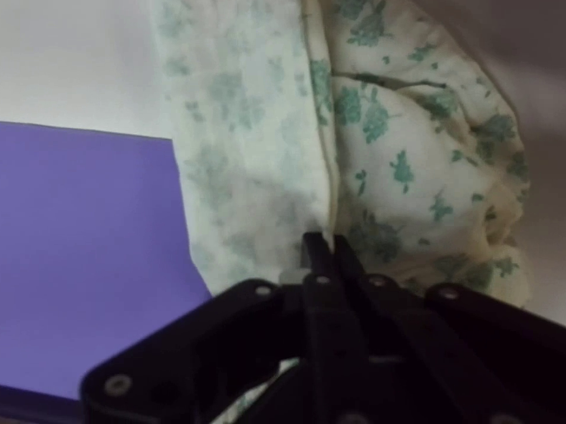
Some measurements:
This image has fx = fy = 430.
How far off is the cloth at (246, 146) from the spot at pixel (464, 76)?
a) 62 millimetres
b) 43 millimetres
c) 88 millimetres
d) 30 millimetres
c

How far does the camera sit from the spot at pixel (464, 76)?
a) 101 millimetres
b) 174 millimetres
b

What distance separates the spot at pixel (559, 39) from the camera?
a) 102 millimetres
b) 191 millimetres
b

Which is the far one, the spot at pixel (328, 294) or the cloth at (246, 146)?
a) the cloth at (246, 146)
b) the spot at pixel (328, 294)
a

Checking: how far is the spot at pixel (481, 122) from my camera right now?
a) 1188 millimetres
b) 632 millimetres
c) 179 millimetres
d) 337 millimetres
c

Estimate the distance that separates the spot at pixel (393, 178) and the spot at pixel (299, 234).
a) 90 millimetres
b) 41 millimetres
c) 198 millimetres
b

